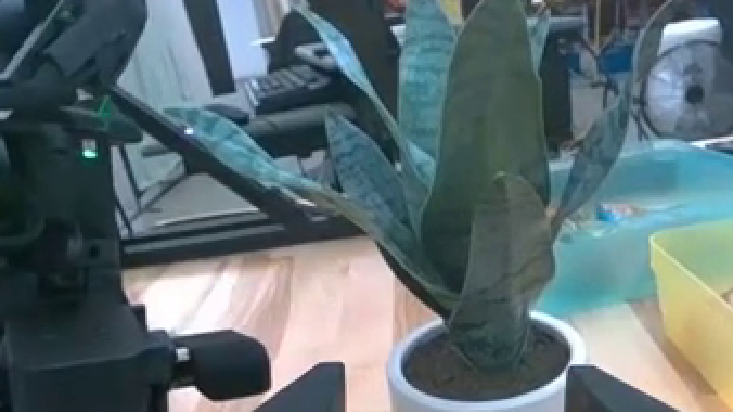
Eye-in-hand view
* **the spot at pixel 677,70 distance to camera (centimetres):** 354.3
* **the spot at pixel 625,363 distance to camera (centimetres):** 43.6
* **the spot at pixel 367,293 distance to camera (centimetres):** 61.4
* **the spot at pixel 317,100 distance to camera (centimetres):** 129.7
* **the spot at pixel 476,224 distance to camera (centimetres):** 24.9
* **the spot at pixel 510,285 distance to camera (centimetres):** 27.9
